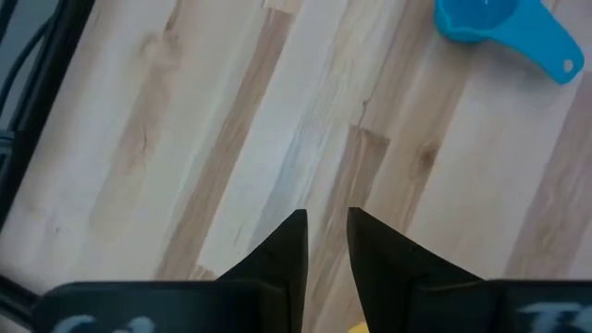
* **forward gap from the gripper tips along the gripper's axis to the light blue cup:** 16.9 centimetres
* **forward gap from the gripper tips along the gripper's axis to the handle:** 16.5 centimetres
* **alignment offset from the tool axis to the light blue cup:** Right: 16.3 centimetres and up: 8.5 centimetres
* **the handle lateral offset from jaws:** Right: 17.6 centimetres
